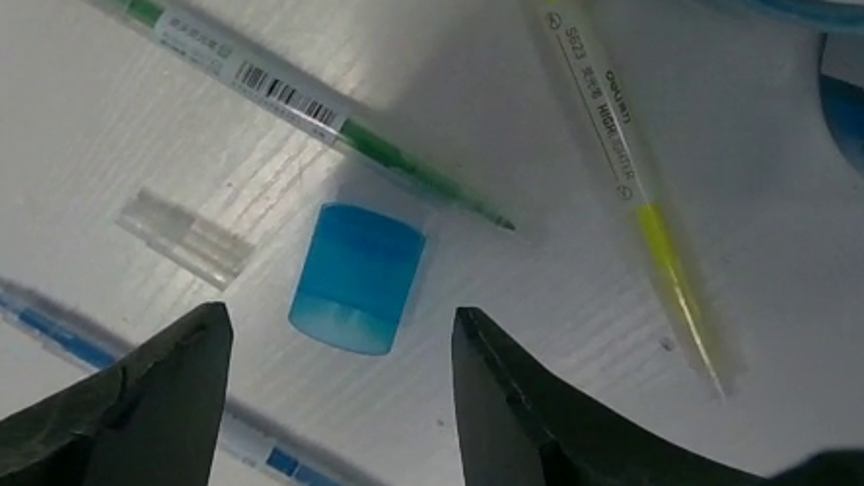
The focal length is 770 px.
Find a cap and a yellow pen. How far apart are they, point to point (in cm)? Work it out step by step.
Cap: at (364, 253), depth ≈ 17.8 cm
Yellow pen: at (565, 12), depth ≈ 16.0 cm
Gap across the image ≈ 6.6 cm
Depth gap = 17.8 - 16.0 = 1.8 cm
Distance = √(gap across the image² + depth gap²) = √(6.6² + 1.8²) = 6.8 cm
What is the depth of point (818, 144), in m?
0.161
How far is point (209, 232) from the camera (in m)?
0.195
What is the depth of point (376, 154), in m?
0.176
